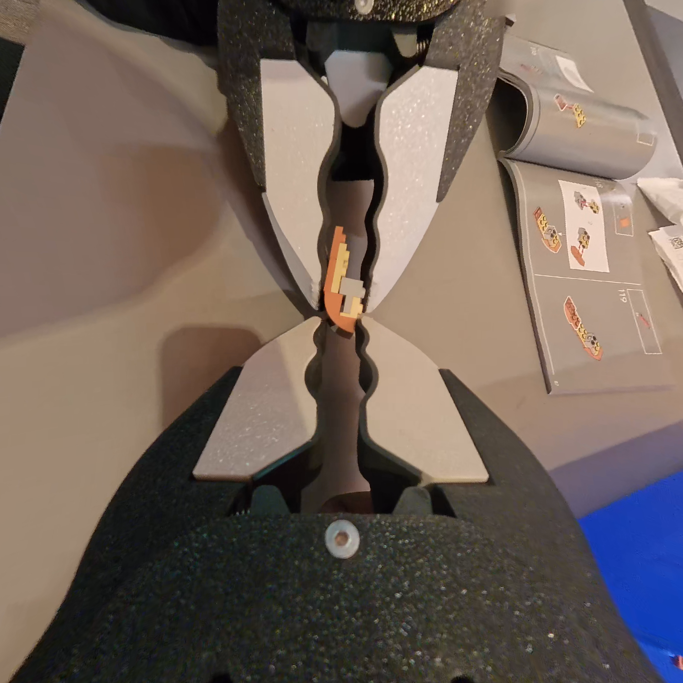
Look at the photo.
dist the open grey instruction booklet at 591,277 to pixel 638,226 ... 101 mm
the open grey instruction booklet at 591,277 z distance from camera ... 228 mm
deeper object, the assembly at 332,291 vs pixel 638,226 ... Pixel 638,226
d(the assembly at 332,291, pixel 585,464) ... 204 mm
